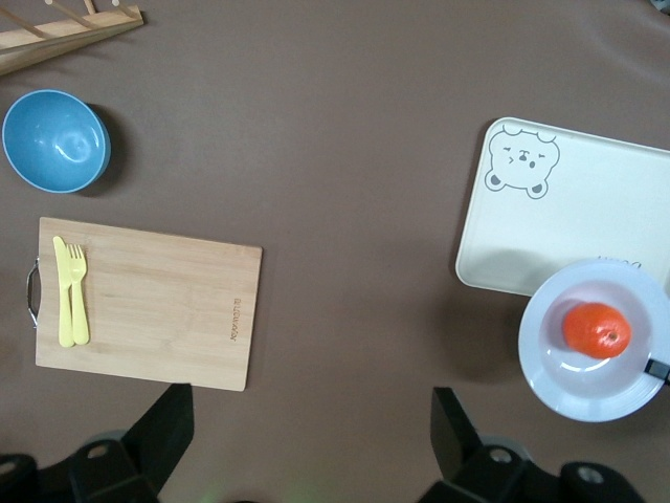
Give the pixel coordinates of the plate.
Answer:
(554,367)

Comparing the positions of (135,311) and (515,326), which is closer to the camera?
(135,311)

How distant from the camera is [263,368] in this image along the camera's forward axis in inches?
26.32

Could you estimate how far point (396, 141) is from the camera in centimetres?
61.8

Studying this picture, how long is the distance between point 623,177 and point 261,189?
0.57m

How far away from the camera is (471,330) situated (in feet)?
2.21

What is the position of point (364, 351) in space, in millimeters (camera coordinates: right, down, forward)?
(44, 158, 673)

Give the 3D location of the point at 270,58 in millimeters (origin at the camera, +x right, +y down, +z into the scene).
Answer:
(-99, -288, 588)

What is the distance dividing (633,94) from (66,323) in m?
0.95

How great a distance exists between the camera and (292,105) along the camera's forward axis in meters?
0.60

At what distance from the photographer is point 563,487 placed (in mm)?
97

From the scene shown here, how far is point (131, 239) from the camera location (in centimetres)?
61.1

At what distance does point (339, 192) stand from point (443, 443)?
1.703 feet

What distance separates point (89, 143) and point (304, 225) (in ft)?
1.09

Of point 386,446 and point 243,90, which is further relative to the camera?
point 386,446

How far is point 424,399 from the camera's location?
2.272ft

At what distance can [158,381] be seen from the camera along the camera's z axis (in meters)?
0.66
